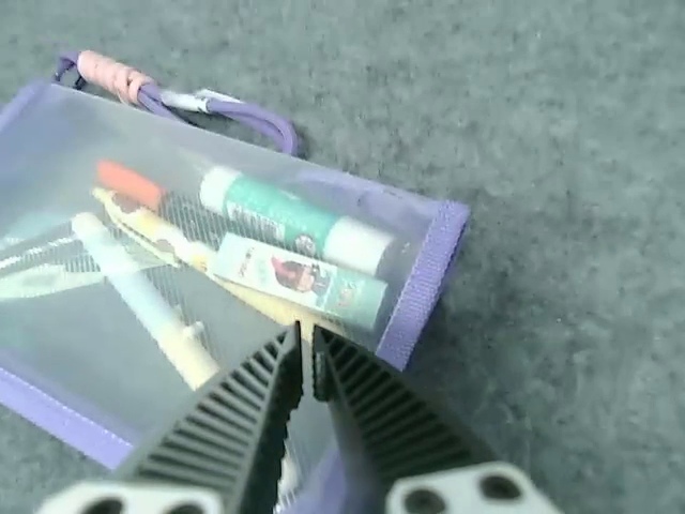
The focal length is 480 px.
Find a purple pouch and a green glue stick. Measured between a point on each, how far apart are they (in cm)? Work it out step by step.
Purple pouch: at (84, 372), depth ≈ 18.2 cm
Green glue stick: at (264, 213), depth ≈ 18.3 cm
Gap across the image ≈ 9.0 cm
Depth gap = 18.3 - 18.2 = 0.1 cm
Total distance = sqrt(gap across the image^2 + depth gap^2) = sqrt(9.0^2 + 0.1^2) = 9.0 cm
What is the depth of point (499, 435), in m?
0.160
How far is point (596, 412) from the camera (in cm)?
16.0
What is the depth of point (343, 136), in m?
0.224
